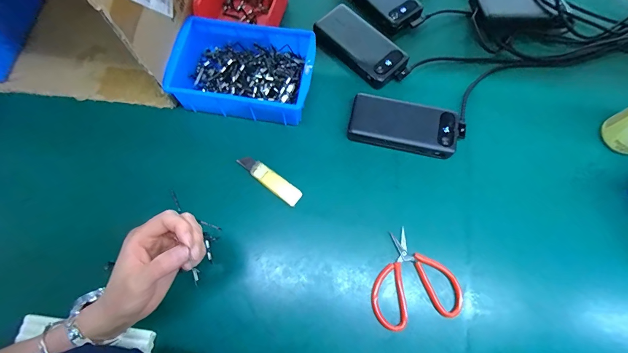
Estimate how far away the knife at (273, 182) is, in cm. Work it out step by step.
Edge pixels: (241, 158), (298, 201)
Real span parallel to the image plane: about 10.4 cm
Span in pixels = sqrt((298 - 241)^2 + (201 - 158)^2) = 71 px
Focal length: about 330 px
Distance = focal length * real span / span in pixels = 330 * 10.4 / 71 = 48.3 cm
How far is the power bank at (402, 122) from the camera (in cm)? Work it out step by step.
Edge pixels: (350, 115), (457, 137)
Real span parallel to the image plane: about 16.4 cm
Span in pixels = sqrt((457 - 350)^2 + (137 - 115)^2) = 109 px
Distance = focal length * real span / span in pixels = 330 * 16.4 / 109 = 49.7 cm
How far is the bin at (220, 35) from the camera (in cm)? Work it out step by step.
Edge pixels: (167, 61), (311, 81)
Real span parallel to the image plane: about 22.2 cm
Span in pixels = sqrt((311 - 167)^2 + (81 - 61)^2) = 145 px
Distance = focal length * real span / span in pixels = 330 * 22.2 / 145 = 50.5 cm
